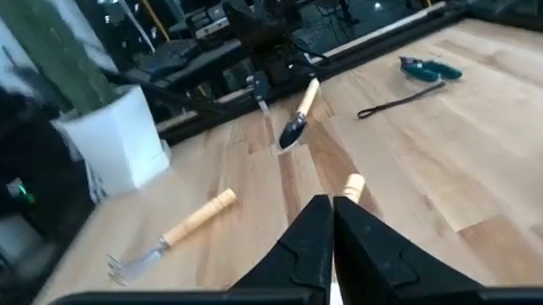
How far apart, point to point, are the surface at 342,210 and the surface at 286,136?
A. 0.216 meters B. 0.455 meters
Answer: B
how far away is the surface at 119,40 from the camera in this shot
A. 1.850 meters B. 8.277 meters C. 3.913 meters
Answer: C
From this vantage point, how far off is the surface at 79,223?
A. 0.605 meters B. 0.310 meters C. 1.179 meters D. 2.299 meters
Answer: A
